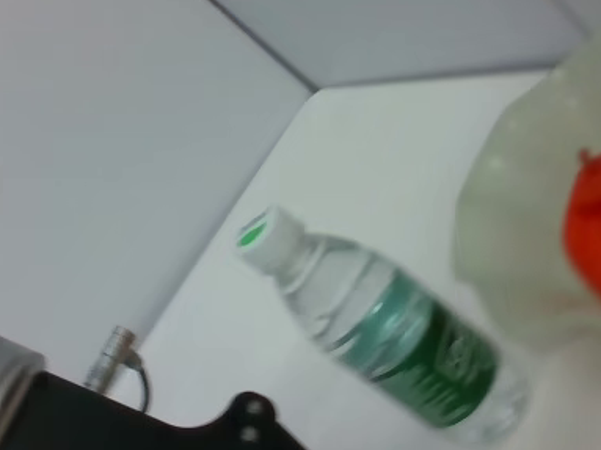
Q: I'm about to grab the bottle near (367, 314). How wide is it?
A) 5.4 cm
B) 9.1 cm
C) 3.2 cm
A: A) 5.4 cm
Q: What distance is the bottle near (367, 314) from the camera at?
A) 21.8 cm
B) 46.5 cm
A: B) 46.5 cm
